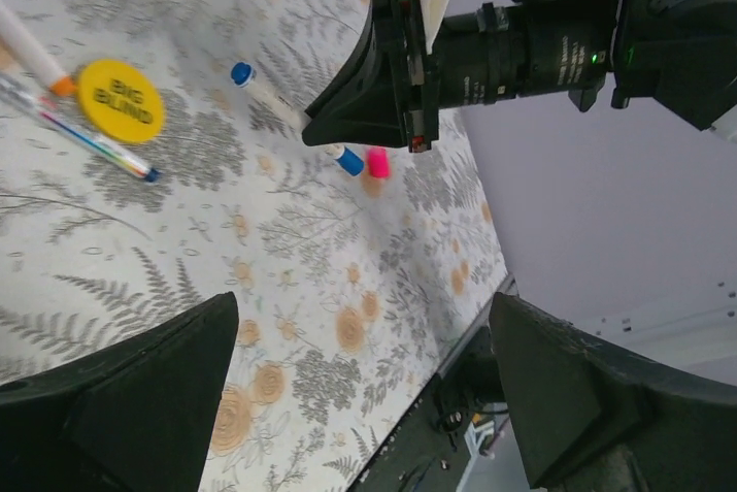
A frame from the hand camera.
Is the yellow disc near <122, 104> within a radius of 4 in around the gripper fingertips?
no

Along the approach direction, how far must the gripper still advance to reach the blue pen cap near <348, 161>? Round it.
11 in

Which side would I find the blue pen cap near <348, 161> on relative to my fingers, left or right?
left

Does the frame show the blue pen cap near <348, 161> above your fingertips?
yes

